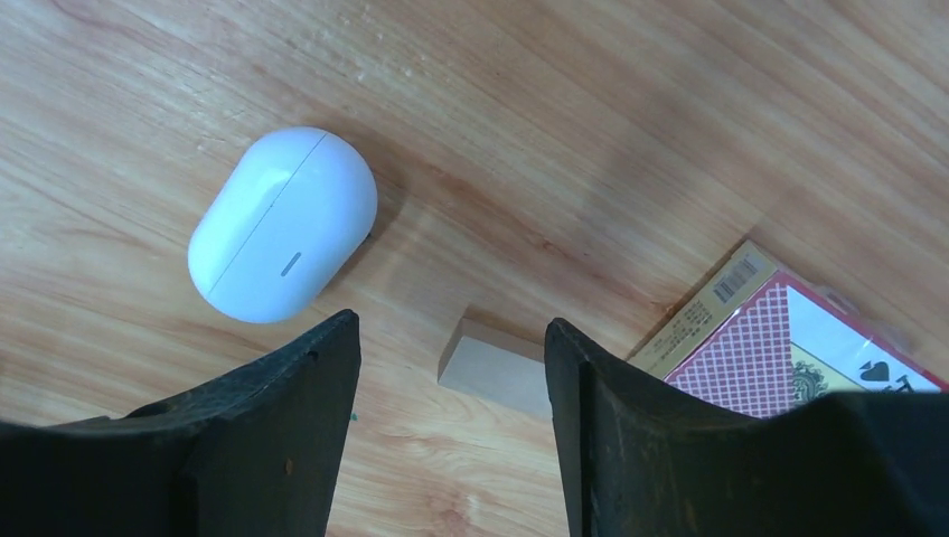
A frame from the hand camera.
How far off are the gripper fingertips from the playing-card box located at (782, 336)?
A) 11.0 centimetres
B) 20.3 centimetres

A)

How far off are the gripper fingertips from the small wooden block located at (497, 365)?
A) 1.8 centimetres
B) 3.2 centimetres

B)

